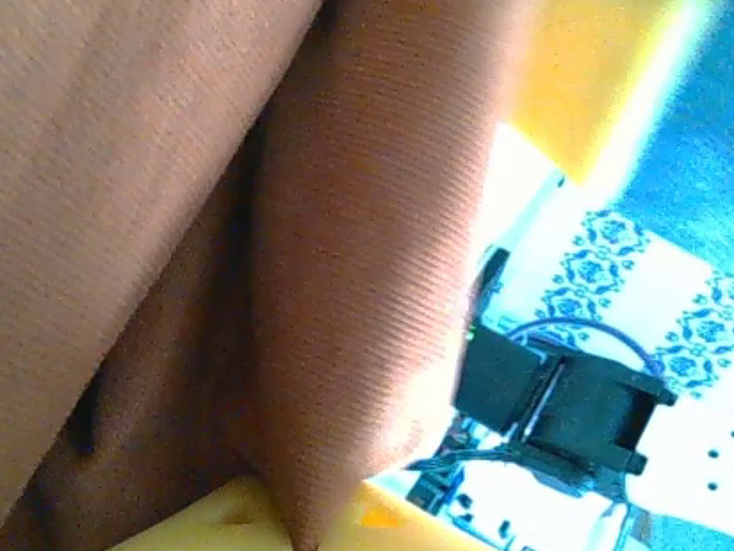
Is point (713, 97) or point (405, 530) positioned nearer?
point (405, 530)

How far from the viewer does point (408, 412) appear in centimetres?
8.2

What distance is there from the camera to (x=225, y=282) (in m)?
0.09

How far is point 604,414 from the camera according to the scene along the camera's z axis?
449 millimetres

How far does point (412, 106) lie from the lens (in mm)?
77

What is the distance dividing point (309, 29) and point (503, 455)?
0.43 metres

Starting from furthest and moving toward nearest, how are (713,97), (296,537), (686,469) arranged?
(686,469) > (713,97) > (296,537)

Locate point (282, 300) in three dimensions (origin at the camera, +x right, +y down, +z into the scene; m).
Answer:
(-0.010, 0.003, 0.081)

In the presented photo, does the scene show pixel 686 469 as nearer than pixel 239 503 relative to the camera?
No

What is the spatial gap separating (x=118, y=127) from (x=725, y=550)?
0.82m

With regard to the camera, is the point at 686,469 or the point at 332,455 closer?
the point at 332,455

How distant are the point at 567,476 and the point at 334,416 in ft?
1.34

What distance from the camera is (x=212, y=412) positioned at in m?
0.09

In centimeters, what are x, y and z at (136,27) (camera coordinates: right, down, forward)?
(-2.2, -2.4, 6.6)

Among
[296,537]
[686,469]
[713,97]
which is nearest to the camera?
[296,537]

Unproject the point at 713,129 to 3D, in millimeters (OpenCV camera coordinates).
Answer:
(54, -23, 114)

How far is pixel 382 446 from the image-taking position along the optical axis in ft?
0.26

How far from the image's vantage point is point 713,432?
0.43 metres

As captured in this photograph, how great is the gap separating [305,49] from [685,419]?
41.9 centimetres

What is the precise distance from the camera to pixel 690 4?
0.10 metres

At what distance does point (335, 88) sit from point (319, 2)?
0.01m

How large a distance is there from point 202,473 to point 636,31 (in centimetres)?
8.6

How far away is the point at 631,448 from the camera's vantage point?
0.43m
